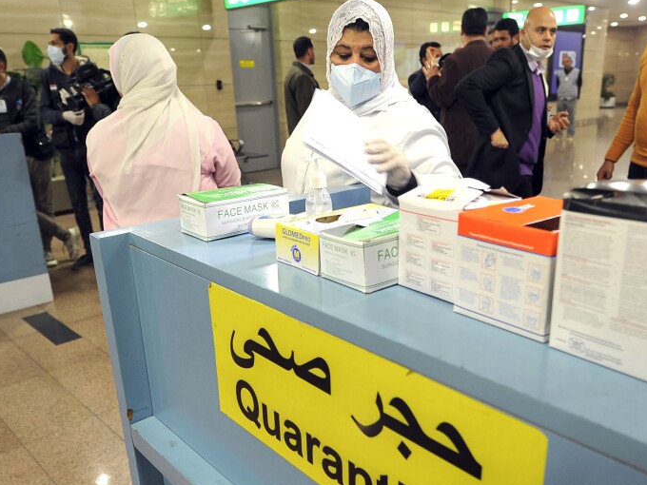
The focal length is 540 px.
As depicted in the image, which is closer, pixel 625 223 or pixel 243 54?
pixel 625 223

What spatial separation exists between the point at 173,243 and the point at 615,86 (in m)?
23.0

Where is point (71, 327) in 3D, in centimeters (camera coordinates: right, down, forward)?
(-149, 51, 333)

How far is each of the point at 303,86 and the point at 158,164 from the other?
2.71 m

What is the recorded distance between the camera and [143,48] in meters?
2.30

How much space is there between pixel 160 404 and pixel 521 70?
89.2 inches

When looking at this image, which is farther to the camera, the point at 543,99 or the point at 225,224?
the point at 543,99

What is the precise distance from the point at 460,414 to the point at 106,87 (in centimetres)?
361

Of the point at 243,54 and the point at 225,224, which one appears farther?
the point at 243,54

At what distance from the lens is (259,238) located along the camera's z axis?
3.89 ft

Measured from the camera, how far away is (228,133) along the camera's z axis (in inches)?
303

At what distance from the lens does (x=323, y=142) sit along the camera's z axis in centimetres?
107

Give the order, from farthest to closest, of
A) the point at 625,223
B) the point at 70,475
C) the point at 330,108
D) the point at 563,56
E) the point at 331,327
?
1. the point at 563,56
2. the point at 70,475
3. the point at 330,108
4. the point at 331,327
5. the point at 625,223

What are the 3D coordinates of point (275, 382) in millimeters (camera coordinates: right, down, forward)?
(-84, 248, 968)

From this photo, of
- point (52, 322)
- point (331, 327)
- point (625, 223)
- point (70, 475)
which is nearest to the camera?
point (625, 223)

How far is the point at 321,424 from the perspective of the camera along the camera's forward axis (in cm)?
88

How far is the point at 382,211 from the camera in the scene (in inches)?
41.3

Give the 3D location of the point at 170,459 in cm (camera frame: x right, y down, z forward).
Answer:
(-34, 48, 123)

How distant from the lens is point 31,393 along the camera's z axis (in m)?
2.62

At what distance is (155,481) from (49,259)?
353 centimetres

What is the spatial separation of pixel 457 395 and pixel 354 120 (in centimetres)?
76

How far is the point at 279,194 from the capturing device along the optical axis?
4.18 feet

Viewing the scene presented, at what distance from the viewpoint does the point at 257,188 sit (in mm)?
1316
